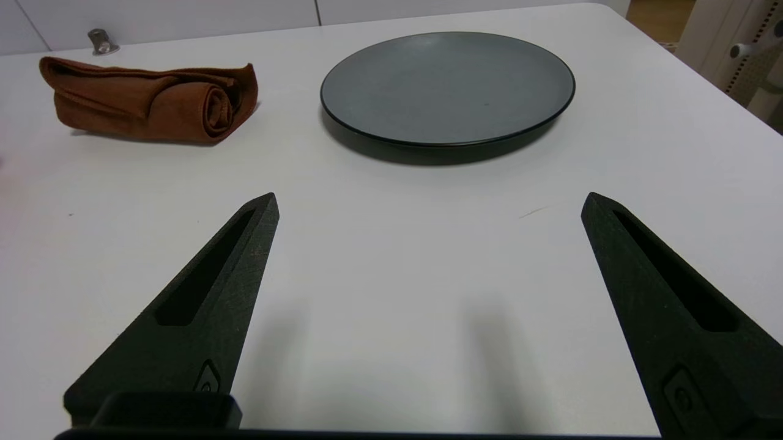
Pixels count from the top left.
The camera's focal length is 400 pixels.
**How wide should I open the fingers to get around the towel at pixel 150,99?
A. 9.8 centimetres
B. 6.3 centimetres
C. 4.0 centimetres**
B

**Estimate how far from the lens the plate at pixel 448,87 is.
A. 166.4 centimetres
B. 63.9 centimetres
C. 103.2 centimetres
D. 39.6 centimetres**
D

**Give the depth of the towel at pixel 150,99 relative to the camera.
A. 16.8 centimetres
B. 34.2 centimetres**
B

